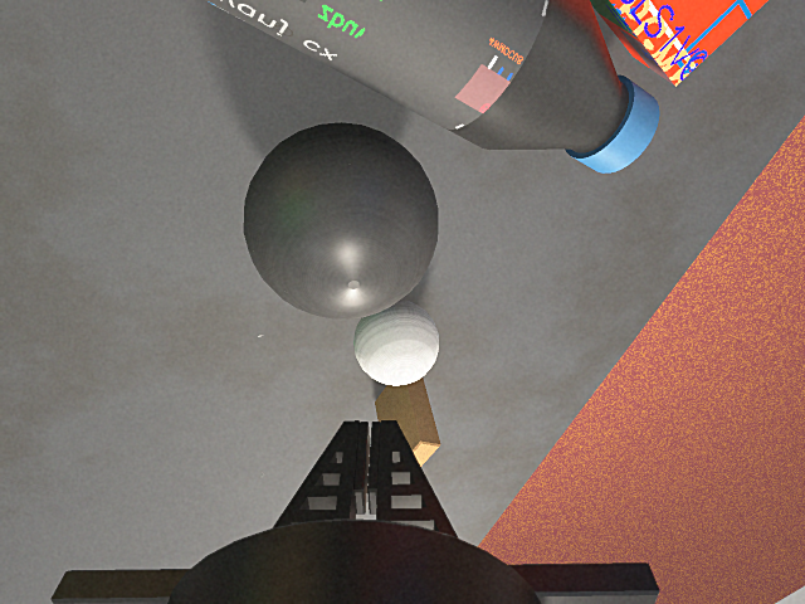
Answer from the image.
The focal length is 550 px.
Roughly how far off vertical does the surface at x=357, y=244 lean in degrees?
67
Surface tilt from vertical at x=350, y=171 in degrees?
27
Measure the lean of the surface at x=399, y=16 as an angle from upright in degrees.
84
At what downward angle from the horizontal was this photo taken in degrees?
47
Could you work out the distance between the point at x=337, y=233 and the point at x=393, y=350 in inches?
3
